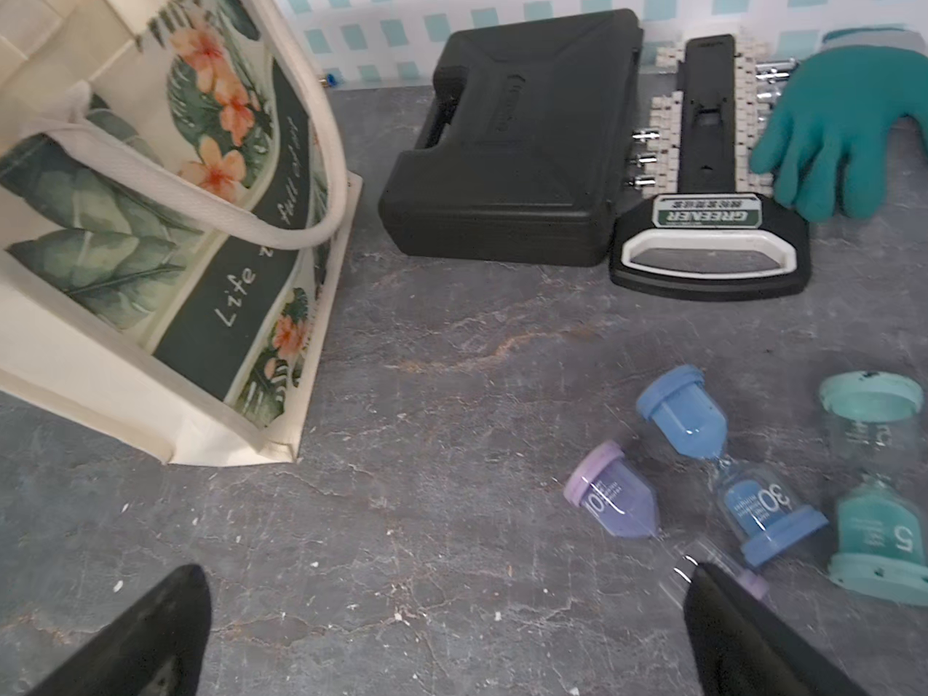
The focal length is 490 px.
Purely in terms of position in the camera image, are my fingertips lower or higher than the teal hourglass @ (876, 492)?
Lower.
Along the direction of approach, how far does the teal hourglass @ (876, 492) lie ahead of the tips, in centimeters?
11.9 cm.
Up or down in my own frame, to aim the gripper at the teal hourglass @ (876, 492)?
Down.
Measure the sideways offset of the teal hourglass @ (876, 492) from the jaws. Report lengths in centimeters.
Right: 20.8 cm.
